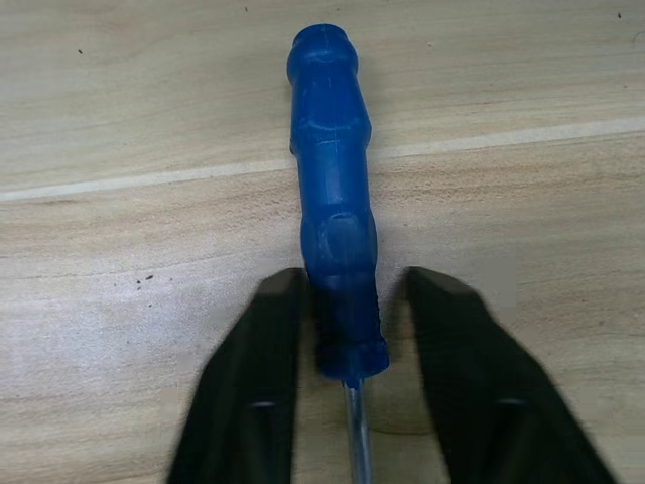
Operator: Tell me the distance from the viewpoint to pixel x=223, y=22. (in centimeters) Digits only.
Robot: 12.2
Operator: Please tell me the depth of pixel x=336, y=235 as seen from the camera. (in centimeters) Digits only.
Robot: 9.9
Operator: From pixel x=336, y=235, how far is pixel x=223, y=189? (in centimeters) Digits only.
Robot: 3.7
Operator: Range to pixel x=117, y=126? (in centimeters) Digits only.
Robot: 11.9
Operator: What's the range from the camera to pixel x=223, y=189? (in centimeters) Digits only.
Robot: 11.4
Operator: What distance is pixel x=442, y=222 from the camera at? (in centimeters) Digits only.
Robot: 11.1
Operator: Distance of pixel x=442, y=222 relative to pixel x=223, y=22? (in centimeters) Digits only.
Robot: 9.0
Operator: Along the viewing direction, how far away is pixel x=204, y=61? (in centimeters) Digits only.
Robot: 12.1
